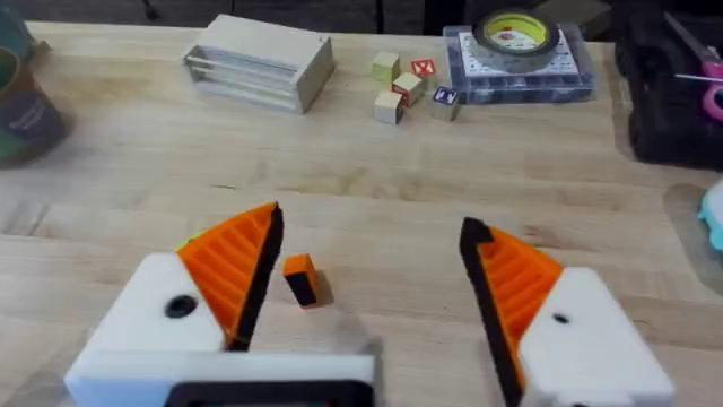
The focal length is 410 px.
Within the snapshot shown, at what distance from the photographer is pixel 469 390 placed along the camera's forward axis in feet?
1.209

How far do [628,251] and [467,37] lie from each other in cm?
35.1

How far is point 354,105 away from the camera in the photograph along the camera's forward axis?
0.575 meters

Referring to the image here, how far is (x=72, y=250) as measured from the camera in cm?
46.9

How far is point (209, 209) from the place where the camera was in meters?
0.490

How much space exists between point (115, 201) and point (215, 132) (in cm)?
14.8

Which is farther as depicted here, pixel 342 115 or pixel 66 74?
pixel 66 74

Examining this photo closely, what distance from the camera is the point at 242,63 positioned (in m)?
0.577

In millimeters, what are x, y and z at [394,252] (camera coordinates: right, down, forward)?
(30, 60, 447)

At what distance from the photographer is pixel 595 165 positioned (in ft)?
1.630

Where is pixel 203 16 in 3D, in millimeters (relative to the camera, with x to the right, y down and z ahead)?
(-885, -986, 2246)

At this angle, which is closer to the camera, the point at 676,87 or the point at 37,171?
the point at 676,87

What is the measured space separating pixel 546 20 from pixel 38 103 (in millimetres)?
674

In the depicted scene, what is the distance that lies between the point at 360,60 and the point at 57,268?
18.61 inches

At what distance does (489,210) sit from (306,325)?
23.6 cm

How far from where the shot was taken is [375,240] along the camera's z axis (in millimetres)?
457

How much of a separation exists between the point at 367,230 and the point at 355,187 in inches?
2.40

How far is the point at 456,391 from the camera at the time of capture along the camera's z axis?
0.368 metres

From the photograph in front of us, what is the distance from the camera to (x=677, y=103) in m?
0.462

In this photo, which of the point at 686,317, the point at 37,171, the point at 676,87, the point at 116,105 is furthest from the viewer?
the point at 116,105

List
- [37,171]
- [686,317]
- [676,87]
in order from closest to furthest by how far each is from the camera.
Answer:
1. [686,317]
2. [676,87]
3. [37,171]

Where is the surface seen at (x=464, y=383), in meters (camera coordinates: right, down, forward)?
(0.088, 0.168, 0.372)

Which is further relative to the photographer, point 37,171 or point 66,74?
point 66,74
